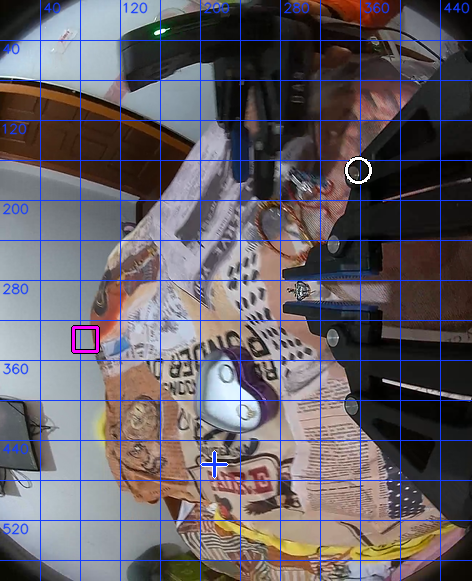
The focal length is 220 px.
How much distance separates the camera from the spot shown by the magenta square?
Approx. 1150 millimeters
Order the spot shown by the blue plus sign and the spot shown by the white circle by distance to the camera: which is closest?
The spot shown by the white circle
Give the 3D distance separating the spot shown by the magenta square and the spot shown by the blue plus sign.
Approx. 1288 millimeters
